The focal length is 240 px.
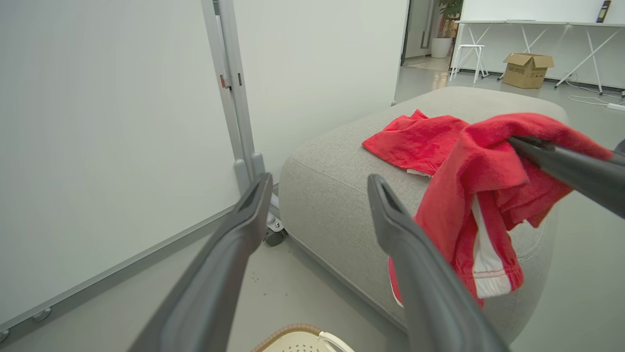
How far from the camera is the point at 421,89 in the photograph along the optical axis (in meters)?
2.619

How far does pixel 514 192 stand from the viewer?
0.133 m

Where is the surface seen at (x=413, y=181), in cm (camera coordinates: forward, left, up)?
(44.0, -18.8, -2.3)

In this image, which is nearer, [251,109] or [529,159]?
[529,159]

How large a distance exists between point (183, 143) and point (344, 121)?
70.7 centimetres

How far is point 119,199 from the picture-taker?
1.894 feet

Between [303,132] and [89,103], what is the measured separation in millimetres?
648

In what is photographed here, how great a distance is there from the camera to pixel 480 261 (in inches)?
5.59

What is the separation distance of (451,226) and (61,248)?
77.5 centimetres

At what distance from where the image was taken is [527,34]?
2.612 metres

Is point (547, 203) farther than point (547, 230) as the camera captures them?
No

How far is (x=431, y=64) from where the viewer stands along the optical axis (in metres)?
4.055

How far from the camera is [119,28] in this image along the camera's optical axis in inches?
18.71

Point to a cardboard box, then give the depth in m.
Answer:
[528, 68], 2.414 m

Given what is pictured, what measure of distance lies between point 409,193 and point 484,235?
0.290m

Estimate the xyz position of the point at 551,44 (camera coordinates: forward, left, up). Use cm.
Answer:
(249.5, -265.9, 137.7)

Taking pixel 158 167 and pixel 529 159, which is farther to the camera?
pixel 158 167

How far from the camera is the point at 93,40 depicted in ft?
1.487
